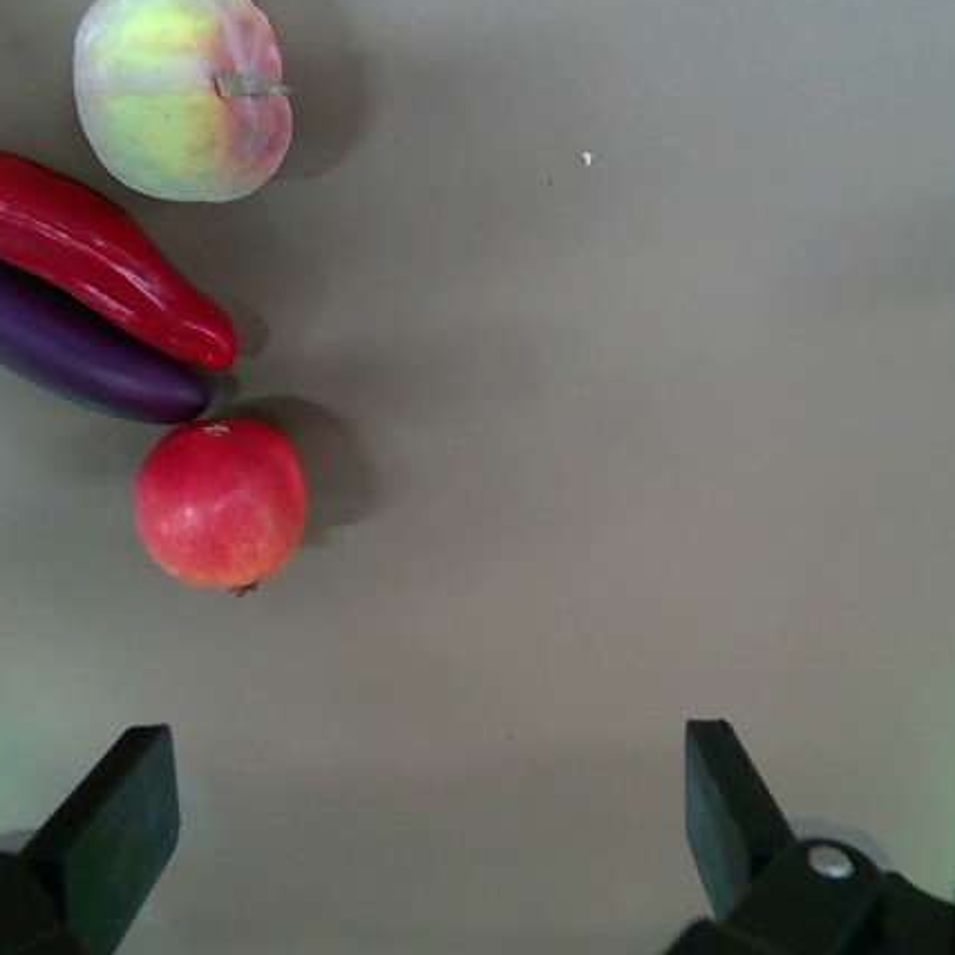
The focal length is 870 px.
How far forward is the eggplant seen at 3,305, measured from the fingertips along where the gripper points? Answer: 0.197 metres.
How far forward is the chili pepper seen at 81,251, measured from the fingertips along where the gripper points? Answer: 0.202 metres.
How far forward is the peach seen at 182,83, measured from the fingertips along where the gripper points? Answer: 0.135 metres.
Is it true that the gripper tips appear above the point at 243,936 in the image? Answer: Yes.
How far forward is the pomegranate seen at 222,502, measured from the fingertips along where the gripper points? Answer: 0.219 metres.
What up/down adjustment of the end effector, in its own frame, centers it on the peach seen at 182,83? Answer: 0.155 metres up.
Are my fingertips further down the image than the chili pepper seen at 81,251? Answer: Yes.
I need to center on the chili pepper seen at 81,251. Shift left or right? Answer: Left.
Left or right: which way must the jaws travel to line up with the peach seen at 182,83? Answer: Left.
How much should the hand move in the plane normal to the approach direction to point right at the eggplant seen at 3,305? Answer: 0.184 metres left and 0.085 metres up.
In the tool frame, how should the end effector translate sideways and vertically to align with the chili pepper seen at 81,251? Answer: 0.153 metres left and 0.107 metres up.
